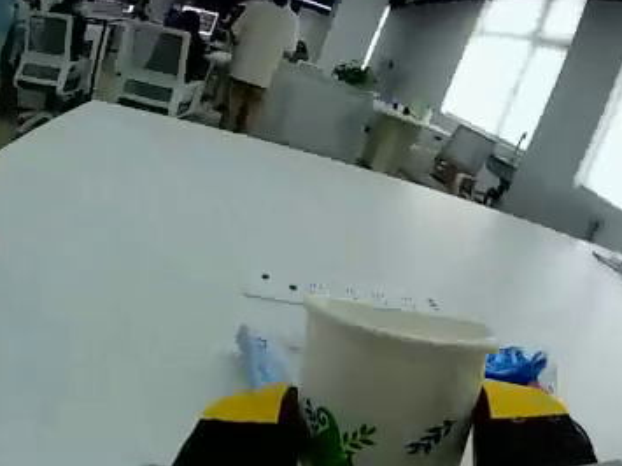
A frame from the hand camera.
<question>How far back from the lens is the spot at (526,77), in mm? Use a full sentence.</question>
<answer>The spot at (526,77) appears at a camera distance of 2952 mm.</answer>
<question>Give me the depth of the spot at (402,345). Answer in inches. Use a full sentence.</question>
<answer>From the viewpoint of this photo, the spot at (402,345) is 3 in away.</answer>
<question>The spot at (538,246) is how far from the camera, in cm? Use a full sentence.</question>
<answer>From the lens, the spot at (538,246) is about 92 cm away.</answer>
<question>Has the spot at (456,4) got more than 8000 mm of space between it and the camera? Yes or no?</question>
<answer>no</answer>
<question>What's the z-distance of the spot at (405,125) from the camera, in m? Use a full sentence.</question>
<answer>The depth of the spot at (405,125) is 3.26 m.</answer>
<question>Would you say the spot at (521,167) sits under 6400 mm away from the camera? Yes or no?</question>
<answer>yes</answer>
